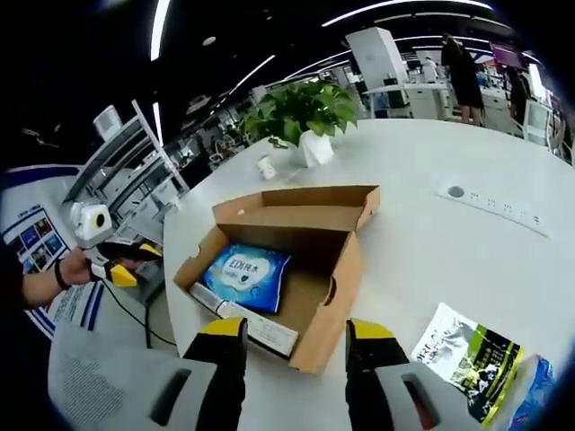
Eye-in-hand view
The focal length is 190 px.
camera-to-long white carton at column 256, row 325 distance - 19.5 centimeters
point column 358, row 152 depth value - 58.0 centimeters
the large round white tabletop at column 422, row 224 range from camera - 27.2 centimeters
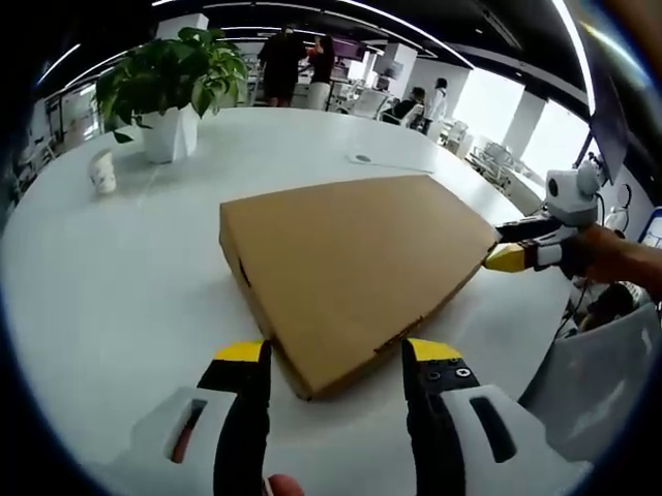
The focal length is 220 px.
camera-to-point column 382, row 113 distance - 257.6 centimeters
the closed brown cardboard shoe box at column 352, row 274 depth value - 13.9 centimeters
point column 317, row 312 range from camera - 11.5 centimeters
